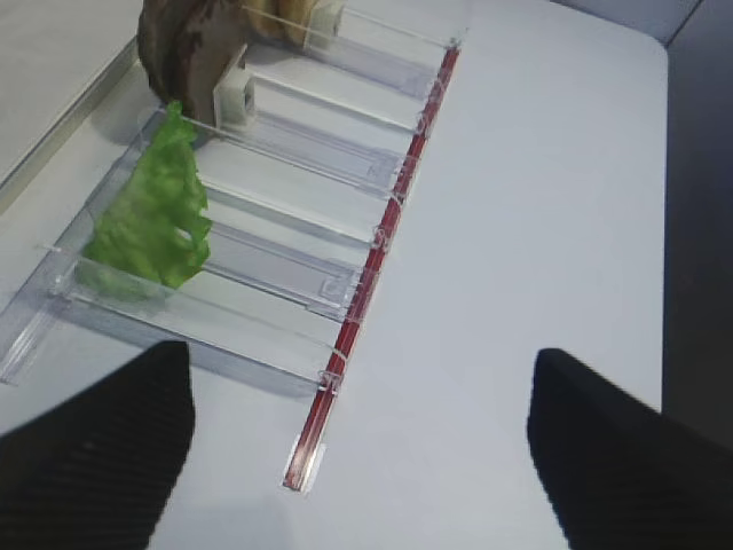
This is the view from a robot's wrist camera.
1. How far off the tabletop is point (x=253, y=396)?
approximately 0.000 metres
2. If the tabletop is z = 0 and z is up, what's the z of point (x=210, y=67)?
approximately 0.062 metres
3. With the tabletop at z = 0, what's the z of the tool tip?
approximately 0.203 metres
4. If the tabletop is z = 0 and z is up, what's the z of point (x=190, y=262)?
approximately 0.048 metres
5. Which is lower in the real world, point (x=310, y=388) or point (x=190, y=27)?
point (x=310, y=388)
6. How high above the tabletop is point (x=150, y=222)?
approximately 0.055 metres
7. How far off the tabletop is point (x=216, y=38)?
approximately 0.075 metres
